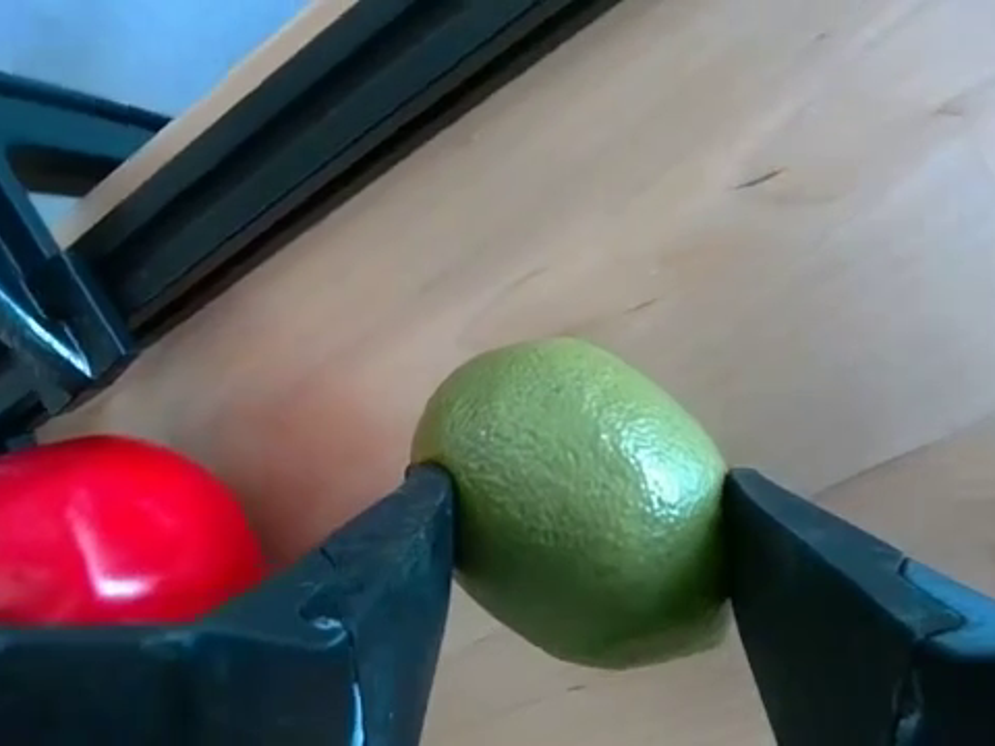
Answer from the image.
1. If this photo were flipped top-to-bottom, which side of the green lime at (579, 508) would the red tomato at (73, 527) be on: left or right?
Left
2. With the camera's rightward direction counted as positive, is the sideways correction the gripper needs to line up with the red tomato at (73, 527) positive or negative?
Negative
